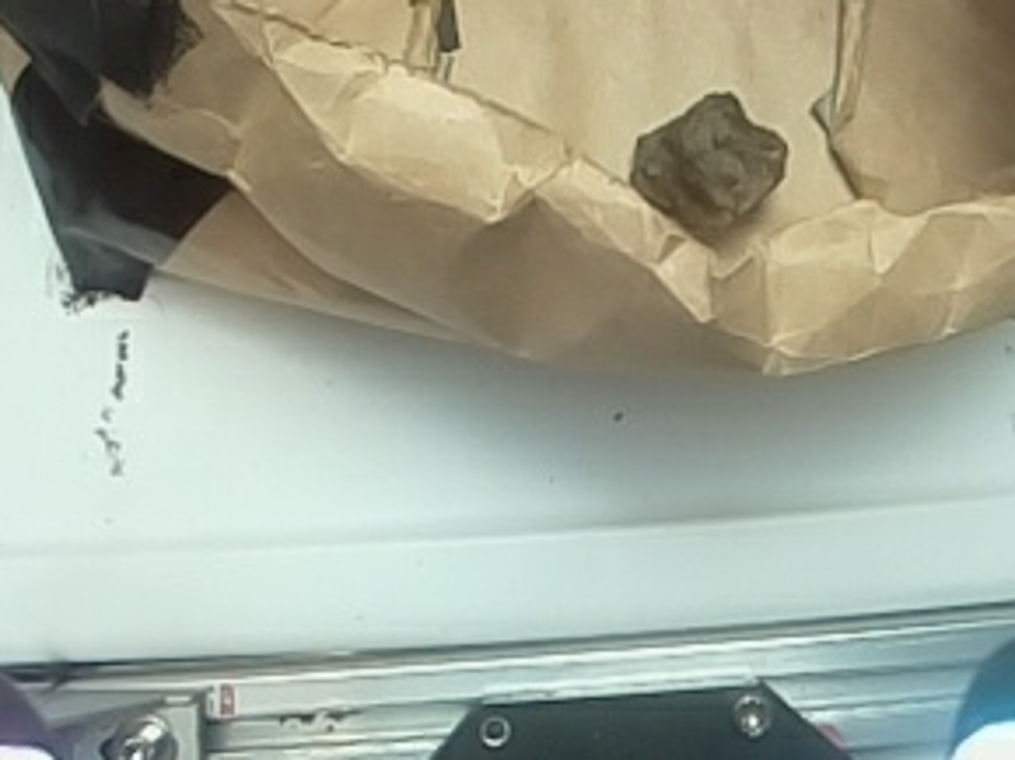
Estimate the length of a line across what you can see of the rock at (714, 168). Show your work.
Actual size: about 3.0 cm
Edge pixels: (668, 123), (758, 212)
Apparent size = sqrt((758 - 668)^2 + (212 - 123)^2) = 127 px
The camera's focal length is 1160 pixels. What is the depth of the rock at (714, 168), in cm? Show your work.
Distance = focal length * actual size / apparent size = 1160 * 3.0 / 127 = 27.4 cm
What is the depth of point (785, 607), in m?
0.281
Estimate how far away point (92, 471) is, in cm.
29.0
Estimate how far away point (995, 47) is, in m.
0.291
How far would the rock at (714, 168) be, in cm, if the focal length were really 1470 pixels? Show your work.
Distance = focal length * actual size / apparent size = 1470 * 3.0 / 127 = 34.7 cm
